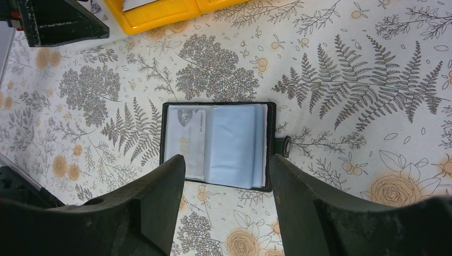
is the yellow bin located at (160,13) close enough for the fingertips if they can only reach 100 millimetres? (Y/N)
N
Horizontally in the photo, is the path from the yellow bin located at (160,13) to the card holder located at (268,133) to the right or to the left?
right
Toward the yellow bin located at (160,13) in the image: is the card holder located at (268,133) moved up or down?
up
